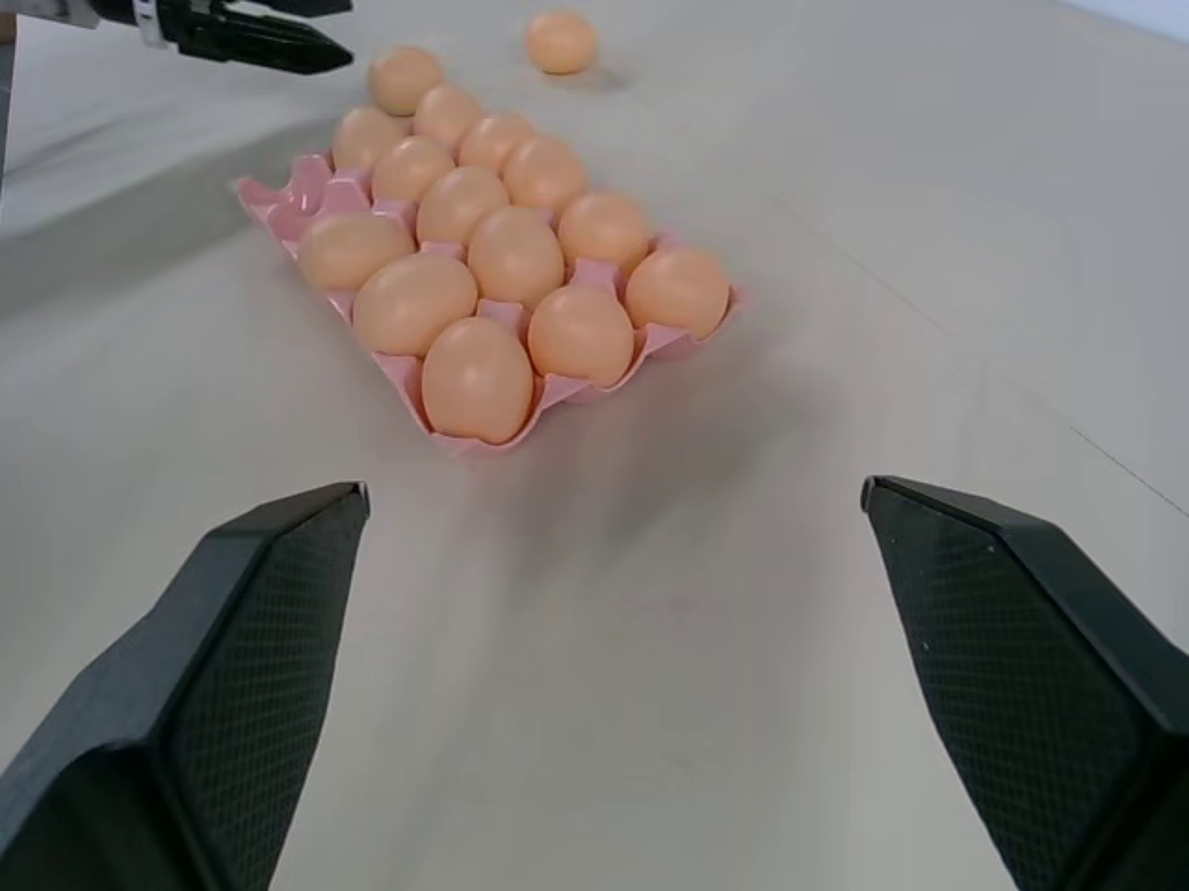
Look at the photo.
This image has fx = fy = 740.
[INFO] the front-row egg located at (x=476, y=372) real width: 3.9 cm
